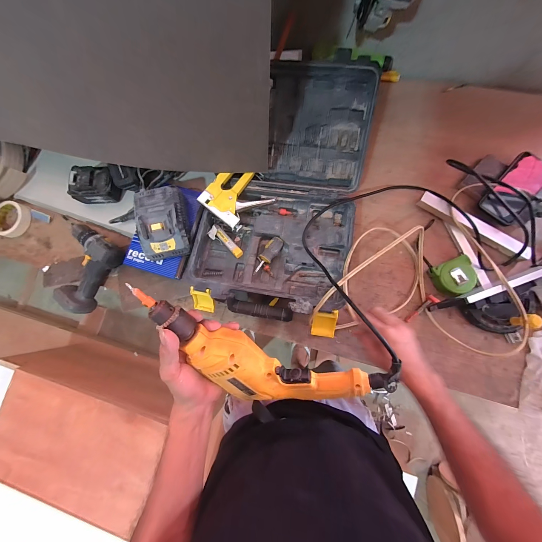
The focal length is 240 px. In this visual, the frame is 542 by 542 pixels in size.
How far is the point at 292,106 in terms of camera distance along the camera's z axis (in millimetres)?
535

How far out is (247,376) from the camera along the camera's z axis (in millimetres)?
331

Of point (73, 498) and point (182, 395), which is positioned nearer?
point (182, 395)

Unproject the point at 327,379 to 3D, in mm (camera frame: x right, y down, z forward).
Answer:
(83, 159, 352)

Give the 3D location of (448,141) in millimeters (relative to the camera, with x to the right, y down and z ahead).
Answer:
(427, -311, 577)

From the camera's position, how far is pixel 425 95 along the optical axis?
604 mm

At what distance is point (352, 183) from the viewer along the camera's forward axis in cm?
54.4

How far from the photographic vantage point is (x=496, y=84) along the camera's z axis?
565 mm

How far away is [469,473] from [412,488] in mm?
843

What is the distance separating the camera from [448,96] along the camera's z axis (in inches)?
23.41

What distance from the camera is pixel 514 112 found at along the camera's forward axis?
559 mm

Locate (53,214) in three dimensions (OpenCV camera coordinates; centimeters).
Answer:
(-59.4, -15.4, 65.3)

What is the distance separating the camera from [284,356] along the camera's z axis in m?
1.339

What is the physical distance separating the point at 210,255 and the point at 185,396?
12.51 inches

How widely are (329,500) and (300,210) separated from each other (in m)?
0.495

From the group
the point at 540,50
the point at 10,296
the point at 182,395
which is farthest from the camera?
the point at 10,296

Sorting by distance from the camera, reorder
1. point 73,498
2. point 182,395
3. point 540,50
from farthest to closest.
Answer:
1. point 73,498
2. point 540,50
3. point 182,395

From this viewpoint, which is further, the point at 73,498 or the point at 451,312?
the point at 73,498

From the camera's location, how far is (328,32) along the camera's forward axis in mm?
563

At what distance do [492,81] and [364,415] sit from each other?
821 mm

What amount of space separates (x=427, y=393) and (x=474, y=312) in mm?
245

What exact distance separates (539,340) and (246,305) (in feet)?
1.992

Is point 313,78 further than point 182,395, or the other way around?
point 313,78
